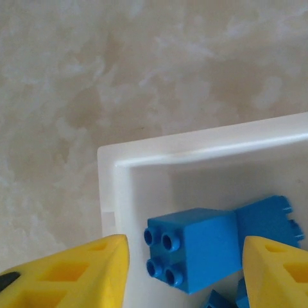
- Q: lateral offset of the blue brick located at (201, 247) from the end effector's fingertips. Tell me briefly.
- Best guess: 0.7 cm right.
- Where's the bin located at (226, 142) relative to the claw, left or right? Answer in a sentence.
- I'd say right.
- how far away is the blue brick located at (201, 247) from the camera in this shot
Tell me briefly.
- Looks like 12.0 cm.
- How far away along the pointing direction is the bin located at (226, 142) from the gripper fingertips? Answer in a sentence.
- That'd be 3.0 cm.
